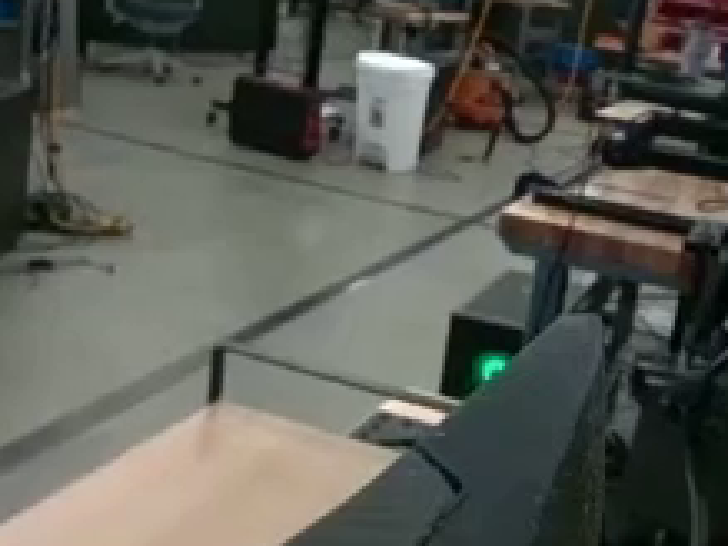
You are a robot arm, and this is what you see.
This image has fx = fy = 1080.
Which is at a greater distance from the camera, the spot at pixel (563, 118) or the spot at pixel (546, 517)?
spot at pixel (563, 118)

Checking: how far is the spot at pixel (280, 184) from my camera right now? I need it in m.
5.61

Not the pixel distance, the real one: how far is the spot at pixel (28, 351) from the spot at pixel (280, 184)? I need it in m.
2.28

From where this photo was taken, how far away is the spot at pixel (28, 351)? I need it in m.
3.51

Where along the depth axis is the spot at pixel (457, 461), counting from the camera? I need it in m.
0.07

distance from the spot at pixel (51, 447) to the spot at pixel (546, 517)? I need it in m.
2.99

